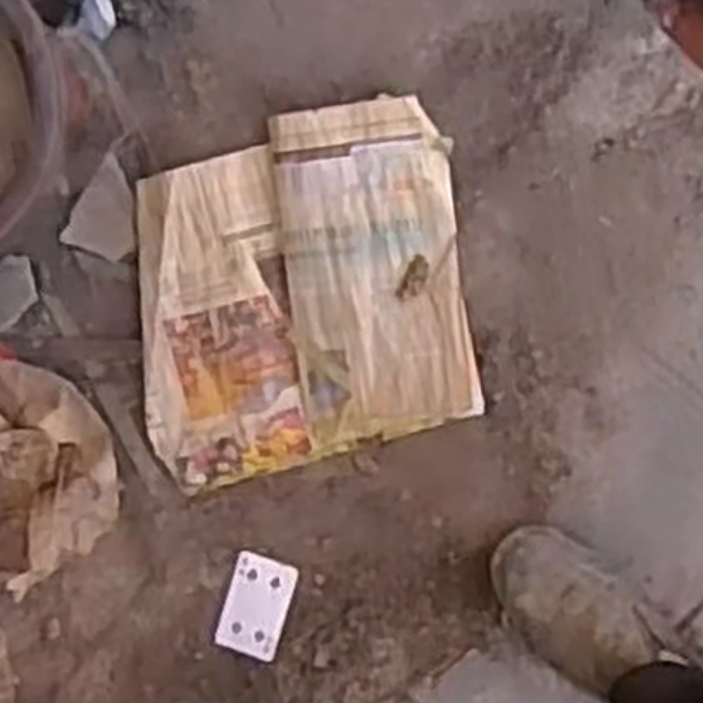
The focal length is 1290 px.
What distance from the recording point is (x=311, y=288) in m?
1.217

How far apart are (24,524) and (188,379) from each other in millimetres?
214

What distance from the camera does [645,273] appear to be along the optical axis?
1.204 metres

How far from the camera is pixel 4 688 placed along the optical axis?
1302mm

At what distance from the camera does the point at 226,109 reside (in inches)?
48.13

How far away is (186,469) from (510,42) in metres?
0.507

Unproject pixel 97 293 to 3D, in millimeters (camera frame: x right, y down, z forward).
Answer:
(-247, -56, 1243)

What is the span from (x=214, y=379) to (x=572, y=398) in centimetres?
33.7

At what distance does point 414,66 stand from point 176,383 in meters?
0.375

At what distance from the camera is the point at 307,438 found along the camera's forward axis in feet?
4.073

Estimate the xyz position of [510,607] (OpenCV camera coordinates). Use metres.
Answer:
(0.145, 0.235, 1.215)

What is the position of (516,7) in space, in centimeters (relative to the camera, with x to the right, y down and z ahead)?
(14.9, -31.5, 118.4)

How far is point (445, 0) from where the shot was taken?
1191 millimetres

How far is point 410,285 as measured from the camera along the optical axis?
1201 mm

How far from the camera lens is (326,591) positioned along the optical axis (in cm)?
126.2

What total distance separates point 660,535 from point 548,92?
423mm

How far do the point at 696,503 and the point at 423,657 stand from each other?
295 mm

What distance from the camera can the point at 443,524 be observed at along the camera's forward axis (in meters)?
1.240
